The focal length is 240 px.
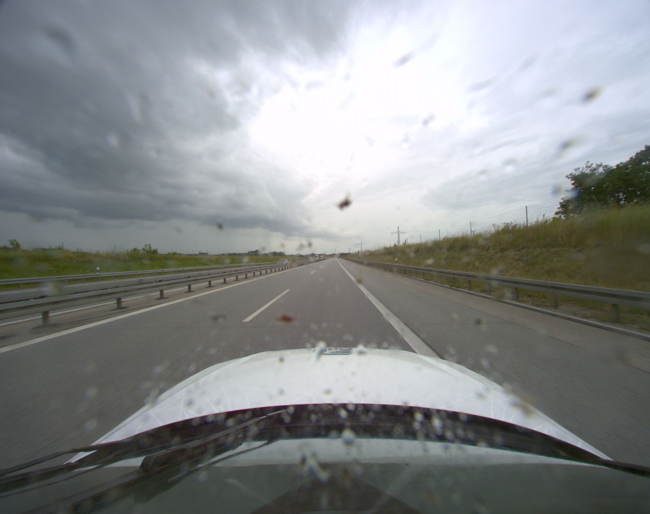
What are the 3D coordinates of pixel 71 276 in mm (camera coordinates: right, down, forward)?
(-20538, 1671, 19359)

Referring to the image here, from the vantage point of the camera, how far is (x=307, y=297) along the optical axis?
9.44 meters

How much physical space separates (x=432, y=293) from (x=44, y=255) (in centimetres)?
3062

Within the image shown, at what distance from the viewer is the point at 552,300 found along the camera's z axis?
6.50m

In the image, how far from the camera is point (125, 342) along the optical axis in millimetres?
4595

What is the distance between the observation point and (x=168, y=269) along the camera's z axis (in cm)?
3076

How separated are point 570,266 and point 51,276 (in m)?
31.7

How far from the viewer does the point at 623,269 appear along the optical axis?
21.6 ft

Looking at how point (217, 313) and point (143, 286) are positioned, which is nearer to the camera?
point (217, 313)

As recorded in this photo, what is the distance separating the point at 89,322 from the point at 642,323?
40.0 ft

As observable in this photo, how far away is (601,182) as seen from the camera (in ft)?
98.0

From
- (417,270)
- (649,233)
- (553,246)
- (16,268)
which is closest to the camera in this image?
(649,233)

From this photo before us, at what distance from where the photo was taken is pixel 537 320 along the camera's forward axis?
5530mm

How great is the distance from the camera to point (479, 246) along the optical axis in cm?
1511

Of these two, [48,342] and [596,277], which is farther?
[596,277]

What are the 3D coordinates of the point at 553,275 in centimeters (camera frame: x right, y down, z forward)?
(754, 65, 820)

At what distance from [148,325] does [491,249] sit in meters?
15.6

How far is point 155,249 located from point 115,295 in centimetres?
4441

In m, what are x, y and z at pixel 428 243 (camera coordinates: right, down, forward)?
(10.14, -1.25, 24.98)

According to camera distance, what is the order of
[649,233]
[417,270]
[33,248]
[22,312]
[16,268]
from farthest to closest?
[33,248] → [16,268] → [417,270] → [649,233] → [22,312]

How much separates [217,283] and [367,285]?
10.7 meters

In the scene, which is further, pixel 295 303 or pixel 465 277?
pixel 465 277

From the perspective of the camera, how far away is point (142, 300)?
10.4 m
